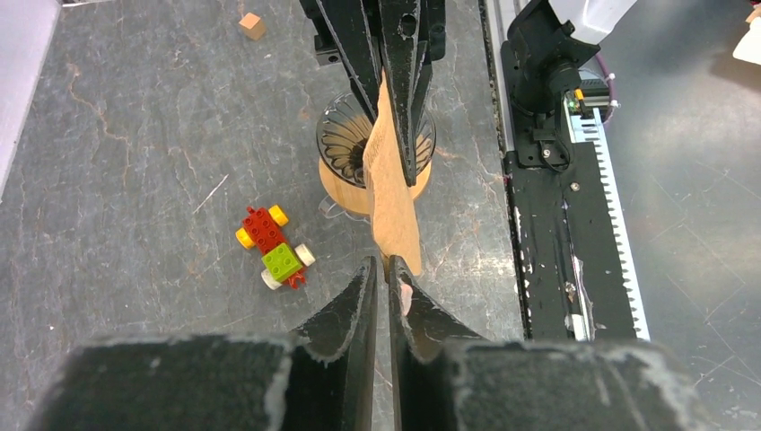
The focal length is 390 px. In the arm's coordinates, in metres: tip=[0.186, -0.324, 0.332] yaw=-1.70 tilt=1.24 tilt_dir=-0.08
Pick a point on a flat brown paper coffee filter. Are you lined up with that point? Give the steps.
Flat brown paper coffee filter: at (396, 198)
Going straight down, the gripper lands at: (417, 327)
Error right in the image ≈ 0.005 m (measured parallel to the ground, though from here the point appears left of the landing spot)
Error up in the image ≈ 0.029 m
Image right, in the arm's axes = (cos(yaw), sin(yaw)) = (cos(-1.70), sin(-1.70)) = (-0.129, -0.992)
Image up, in the arm's axes = (-sin(yaw), cos(yaw)) = (0.992, -0.129)
Move = error right × image right + error up × image up = 0.005 × (-0.129, -0.992) + 0.029 × (0.992, -0.129) = (0.028, -0.009) m
Target = tip + move = (0.186, -0.324) + (0.028, -0.009) = (0.214, -0.333) m
Length of the move = √(0.028² + (-0.009)²) = 0.029 m
Lined up (within 0.02 m)? 0.029 ≥ 0.02, so no
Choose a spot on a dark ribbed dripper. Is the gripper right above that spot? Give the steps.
Dark ribbed dripper: at (345, 145)
Going straight down, the gripper lands at: (417, 327)
Error right in the image ≈ -0.061 m
Error up in the image ≈ 0.170 m
Image right, in the arm's axes = (cos(yaw), sin(yaw)) = (cos(-1.70), sin(-1.70)) = (-0.129, -0.992)
Image up, in the arm's axes = (-sin(yaw), cos(yaw)) = (0.992, -0.129)
Move = error right × image right + error up × image up = -0.061 × (-0.129, -0.992) + 0.170 × (0.992, -0.129) = (0.177, 0.039) m
Target = tip + move = (0.186, -0.324) + (0.177, 0.039) = (0.363, -0.285) m
Length of the move = √(0.177² + 0.039²) = 0.181 m
Lined up (within 0.02 m)? 0.181 ≥ 0.02, so no
